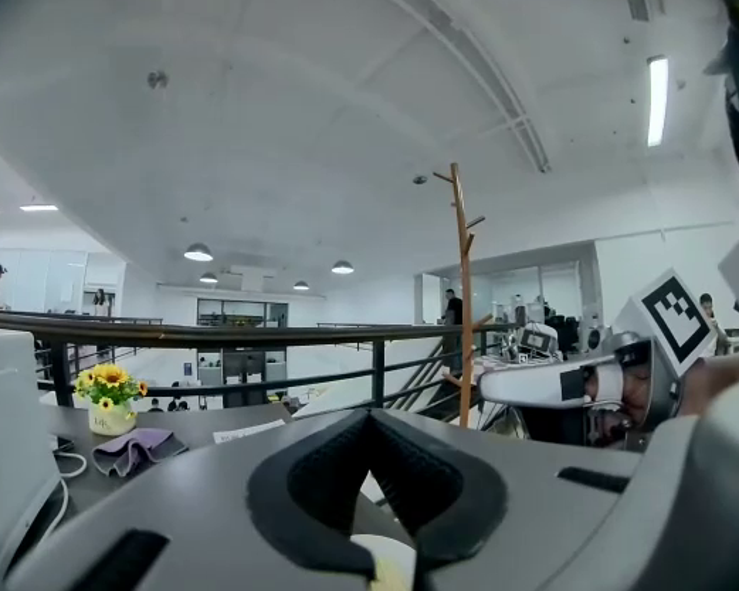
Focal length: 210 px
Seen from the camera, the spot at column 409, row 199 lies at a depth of 13.4 ft.
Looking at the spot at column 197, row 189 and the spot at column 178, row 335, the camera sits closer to the spot at column 178, row 335.
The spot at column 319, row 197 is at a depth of 13.0 ft.
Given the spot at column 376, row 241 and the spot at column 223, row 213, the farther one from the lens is the spot at column 376, row 241.
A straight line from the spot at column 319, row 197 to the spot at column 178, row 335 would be 12.9 ft long.
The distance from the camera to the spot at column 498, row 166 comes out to 9.8 ft.
